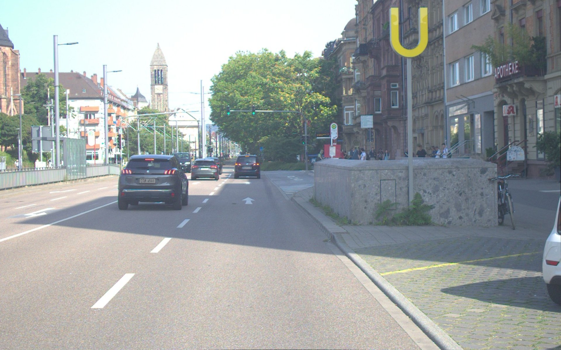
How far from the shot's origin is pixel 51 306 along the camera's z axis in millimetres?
10114

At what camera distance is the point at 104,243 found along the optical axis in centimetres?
1758

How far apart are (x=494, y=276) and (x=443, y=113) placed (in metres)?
59.0

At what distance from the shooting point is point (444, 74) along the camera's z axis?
70.0 m

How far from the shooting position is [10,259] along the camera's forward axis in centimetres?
1472

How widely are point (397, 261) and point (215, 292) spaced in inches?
155

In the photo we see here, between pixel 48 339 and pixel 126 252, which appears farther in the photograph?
pixel 126 252

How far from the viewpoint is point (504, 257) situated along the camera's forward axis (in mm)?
14857

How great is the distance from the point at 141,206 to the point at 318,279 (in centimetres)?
1859

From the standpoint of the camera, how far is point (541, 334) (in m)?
8.41

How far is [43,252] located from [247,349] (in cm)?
849

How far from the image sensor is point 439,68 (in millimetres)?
70919

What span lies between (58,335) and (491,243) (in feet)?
33.6

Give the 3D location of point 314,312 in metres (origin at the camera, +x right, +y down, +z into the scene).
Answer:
(0.35, 1.37, 9.77)

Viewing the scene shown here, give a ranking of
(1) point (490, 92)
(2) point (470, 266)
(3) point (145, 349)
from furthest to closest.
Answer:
(1) point (490, 92) → (2) point (470, 266) → (3) point (145, 349)

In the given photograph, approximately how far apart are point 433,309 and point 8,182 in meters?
37.6

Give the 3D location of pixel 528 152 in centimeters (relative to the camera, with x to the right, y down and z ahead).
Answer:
(1164, -87, 4665)

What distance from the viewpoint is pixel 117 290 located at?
1133cm

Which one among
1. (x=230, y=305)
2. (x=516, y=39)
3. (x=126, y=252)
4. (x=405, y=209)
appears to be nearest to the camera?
(x=230, y=305)

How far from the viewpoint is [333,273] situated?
13.0 m

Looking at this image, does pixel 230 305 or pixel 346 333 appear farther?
pixel 230 305

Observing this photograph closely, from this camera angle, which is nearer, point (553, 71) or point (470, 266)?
point (470, 266)

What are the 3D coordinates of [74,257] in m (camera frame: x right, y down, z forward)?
(-3.06, 1.29, 15.00)
